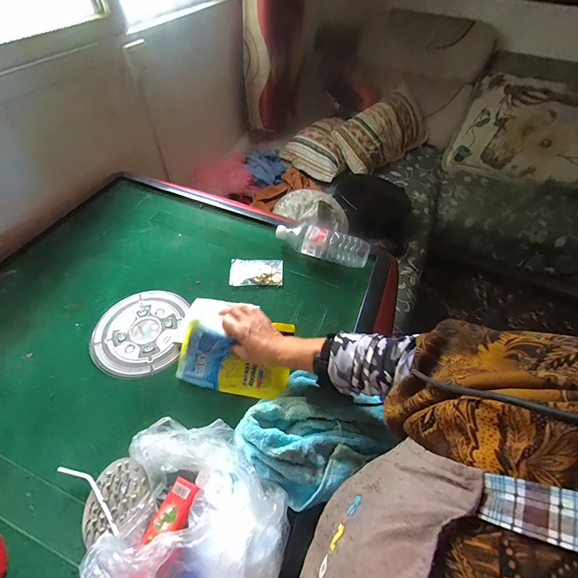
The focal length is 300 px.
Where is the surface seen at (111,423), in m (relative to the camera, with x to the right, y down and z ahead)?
(-0.292, 0.221, 0.498)

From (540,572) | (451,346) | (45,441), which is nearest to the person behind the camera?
(540,572)

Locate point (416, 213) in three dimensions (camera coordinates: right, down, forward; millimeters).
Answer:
(601, -359, 1434)

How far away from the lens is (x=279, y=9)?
1.47 metres

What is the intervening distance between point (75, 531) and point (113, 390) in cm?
19.2

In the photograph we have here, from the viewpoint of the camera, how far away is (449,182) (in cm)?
158.8

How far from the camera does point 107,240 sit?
734 mm

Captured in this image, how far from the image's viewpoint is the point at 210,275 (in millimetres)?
696

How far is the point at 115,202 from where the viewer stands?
820mm

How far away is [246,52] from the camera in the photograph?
133.9 cm

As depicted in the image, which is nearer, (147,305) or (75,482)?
(75,482)

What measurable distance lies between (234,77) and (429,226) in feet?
3.81

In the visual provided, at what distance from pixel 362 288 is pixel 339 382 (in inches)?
12.66

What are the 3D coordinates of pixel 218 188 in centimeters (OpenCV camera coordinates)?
(-33.2, -47.6, 143.3)

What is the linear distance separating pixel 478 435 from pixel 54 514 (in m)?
0.55

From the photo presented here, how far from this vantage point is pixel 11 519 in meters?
0.42

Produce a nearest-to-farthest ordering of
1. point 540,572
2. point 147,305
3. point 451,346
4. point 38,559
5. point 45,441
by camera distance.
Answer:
point 540,572
point 451,346
point 38,559
point 45,441
point 147,305

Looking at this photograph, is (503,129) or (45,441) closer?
(45,441)

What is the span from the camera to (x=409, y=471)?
22.6cm

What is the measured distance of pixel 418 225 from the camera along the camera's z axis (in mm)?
1456

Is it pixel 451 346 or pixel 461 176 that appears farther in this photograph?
pixel 461 176

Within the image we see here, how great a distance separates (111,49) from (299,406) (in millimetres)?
1043

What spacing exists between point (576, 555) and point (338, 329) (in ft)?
1.63
